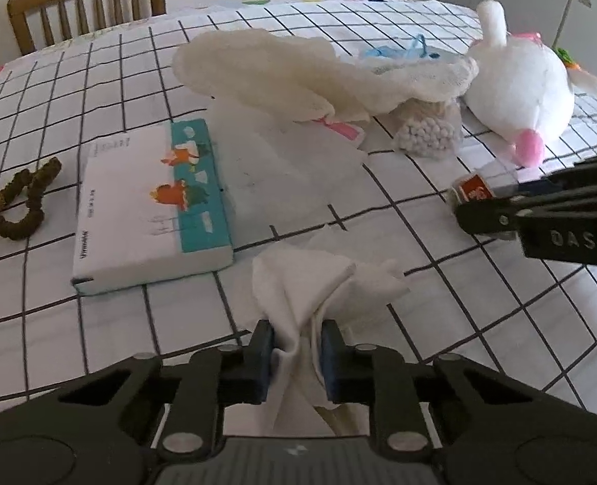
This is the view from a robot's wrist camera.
I'd like to know how much farther the spot at x=266, y=194 is than the spot at x=181, y=343 from where the camera is. Reply in plain English. -> By about 55mm.
What's the distance between the spot at x=193, y=258 and the spot at x=105, y=410? Reply in plain English. -> ~125mm
hey which is further back, the spot at x=193, y=258 or the spot at x=299, y=327
Reply in plain English. -> The spot at x=193, y=258 is the farther one.
The spot at x=399, y=281 or the spot at x=105, y=410: which one is farther away from the camera? Reply in plain English. -> That's the spot at x=399, y=281.
Roughly how far is the spot at x=266, y=194 from the spot at x=399, y=281 in the actual scene? Reply in plain English. -> Approximately 100mm.
